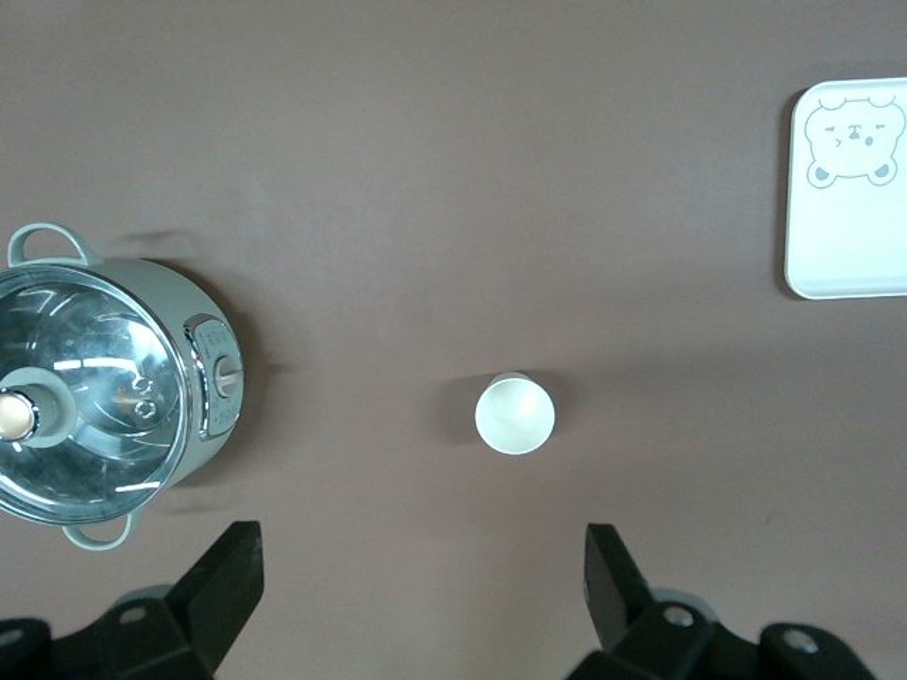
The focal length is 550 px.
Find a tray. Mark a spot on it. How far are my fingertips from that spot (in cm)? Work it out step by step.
Where the fingertips would meet: pixel (423, 553), depth ≈ 16.4 cm
Tray: pixel (851, 227), depth ≈ 58.1 cm
Ahead = object depth - fingertip depth = 58.1 - 16.4 = 41.7 cm
Right of the fingertips ≈ 43.0 cm
Down from the fingertips ≈ -18.9 cm
Straight-line distance = sqrt(ahead^2 + right^2 + down^2) = sqrt(41.7^2 + 43.0^2 + (-18.9)^2) = 62.8 cm
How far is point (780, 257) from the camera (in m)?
0.59
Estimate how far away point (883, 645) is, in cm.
65.4
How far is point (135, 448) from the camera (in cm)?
53.6
